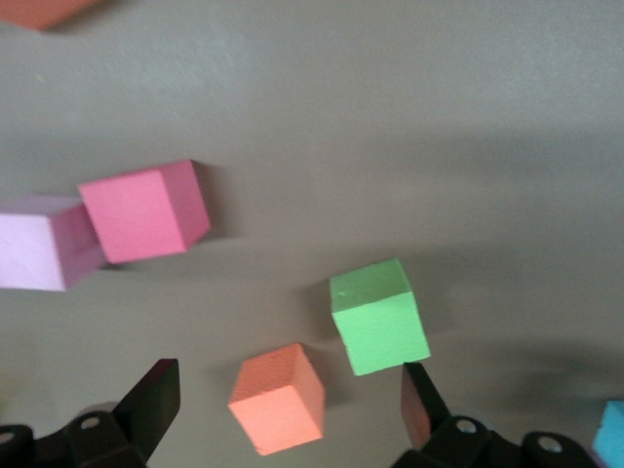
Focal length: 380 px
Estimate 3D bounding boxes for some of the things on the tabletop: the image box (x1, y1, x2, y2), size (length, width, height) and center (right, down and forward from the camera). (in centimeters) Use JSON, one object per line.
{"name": "pink cube", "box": [79, 160, 211, 263], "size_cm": [6.3, 6.1, 5.9], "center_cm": [-12.0, -2.1, 29.0]}
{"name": "orange cube", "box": [228, 343, 325, 455], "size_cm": [6.5, 6.4, 5.9], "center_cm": [-2.7, 14.5, 34.2]}

